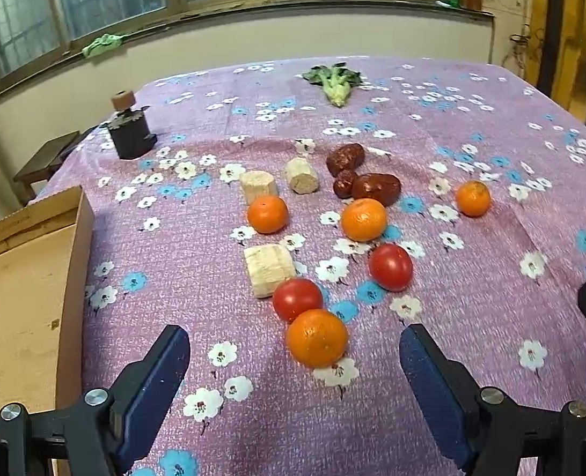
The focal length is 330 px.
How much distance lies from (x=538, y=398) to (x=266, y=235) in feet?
0.789

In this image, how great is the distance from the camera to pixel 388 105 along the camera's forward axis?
0.455 m

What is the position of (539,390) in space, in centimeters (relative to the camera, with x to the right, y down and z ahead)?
(15.5, 9.6, 14.9)

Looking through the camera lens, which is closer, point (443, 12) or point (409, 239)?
point (409, 239)

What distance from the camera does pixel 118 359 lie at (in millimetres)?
197

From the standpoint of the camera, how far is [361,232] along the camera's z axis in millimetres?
247

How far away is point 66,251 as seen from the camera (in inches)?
10.61

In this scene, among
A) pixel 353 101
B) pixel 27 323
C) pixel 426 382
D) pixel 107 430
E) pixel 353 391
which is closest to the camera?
pixel 107 430

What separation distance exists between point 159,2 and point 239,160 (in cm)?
145.5

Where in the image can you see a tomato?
(297, 299)

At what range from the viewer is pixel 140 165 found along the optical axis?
0.377m

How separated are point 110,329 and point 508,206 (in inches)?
13.49

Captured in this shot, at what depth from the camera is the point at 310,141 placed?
1.145 feet

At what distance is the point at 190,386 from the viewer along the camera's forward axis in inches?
7.18

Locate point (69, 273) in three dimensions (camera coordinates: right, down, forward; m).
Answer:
(-0.164, 0.025, 0.202)

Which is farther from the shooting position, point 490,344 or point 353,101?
point 353,101

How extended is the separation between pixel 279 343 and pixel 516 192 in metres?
0.264

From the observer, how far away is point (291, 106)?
0.478m

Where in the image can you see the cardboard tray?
(10, 318)
